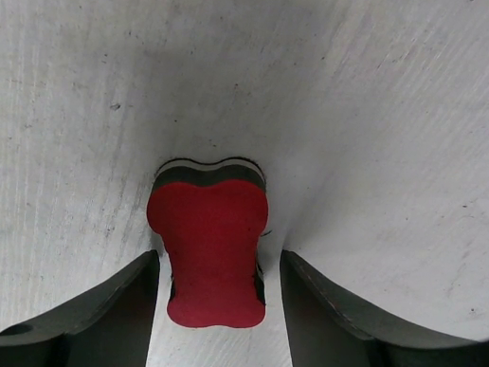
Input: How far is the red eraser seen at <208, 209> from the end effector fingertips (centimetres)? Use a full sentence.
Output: Distance from the claw tips to the red eraser seen at <208, 209> is estimated at 4.0 centimetres.
